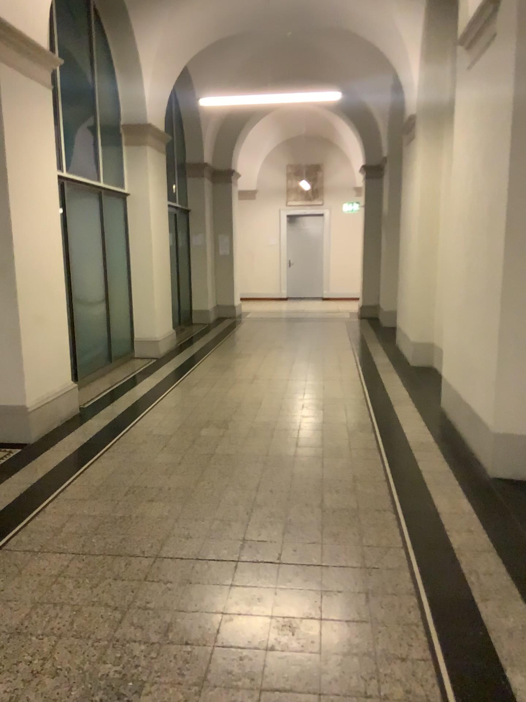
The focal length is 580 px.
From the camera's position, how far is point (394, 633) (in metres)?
2.22

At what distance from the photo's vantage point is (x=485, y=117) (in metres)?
3.79

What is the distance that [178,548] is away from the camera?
2.87 m

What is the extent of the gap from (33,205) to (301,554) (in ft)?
10.7

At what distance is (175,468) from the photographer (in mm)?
3896

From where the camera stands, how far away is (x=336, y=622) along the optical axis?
2.30 metres

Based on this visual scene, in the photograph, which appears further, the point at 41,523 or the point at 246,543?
the point at 41,523

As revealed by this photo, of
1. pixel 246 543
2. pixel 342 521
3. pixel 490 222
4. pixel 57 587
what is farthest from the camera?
pixel 490 222

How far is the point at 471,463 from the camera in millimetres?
3881

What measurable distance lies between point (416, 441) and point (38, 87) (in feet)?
12.9

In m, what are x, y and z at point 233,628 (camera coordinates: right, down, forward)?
(-0.11, 1.11, 2.27)

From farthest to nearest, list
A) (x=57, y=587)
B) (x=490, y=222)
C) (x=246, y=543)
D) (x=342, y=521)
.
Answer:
(x=490, y=222)
(x=342, y=521)
(x=246, y=543)
(x=57, y=587)

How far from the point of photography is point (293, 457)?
13.3 feet

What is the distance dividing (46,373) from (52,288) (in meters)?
0.71

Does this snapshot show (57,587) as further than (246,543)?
No

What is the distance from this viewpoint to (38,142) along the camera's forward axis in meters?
4.44

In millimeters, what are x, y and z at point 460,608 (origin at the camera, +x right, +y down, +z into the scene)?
(806, 1077, 2361)

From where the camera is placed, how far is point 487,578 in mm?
2561

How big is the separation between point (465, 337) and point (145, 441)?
2.51m

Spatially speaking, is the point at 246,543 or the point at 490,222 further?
the point at 490,222

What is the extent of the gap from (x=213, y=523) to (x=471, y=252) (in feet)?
8.44

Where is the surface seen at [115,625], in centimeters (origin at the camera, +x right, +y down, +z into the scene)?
(-58, 111, 230)

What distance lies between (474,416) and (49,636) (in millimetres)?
3057
